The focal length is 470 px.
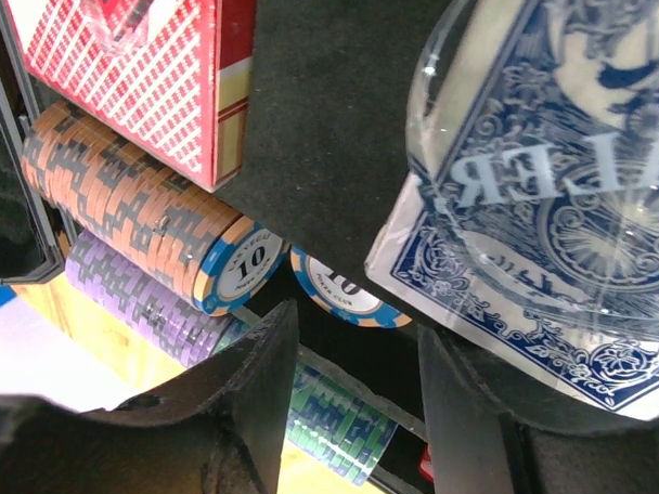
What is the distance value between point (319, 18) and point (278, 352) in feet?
0.220

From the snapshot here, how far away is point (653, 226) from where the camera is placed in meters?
0.062

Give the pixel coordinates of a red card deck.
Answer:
(144, 65)

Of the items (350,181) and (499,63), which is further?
(350,181)

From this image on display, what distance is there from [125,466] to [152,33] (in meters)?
0.081

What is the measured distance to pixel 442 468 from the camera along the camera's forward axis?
98mm

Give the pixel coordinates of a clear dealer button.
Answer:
(654, 119)

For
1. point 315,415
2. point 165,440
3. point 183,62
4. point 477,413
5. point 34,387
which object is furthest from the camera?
point 34,387

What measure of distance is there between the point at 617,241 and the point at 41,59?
13.5 cm

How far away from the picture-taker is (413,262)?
96mm

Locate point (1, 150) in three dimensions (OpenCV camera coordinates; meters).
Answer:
(-0.124, -0.037, 0.186)

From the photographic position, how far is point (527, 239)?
2.89 inches

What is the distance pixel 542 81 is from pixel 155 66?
0.077 metres

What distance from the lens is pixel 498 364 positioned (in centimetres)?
9.1

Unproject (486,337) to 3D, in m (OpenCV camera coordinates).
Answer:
(0.034, 0.020, 0.099)

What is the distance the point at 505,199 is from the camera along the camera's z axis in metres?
0.071

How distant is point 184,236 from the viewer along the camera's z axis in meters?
0.129

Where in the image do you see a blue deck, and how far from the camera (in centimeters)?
[567,347], 8.8 centimeters

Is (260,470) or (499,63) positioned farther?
(260,470)

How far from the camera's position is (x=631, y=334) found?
3.05 inches
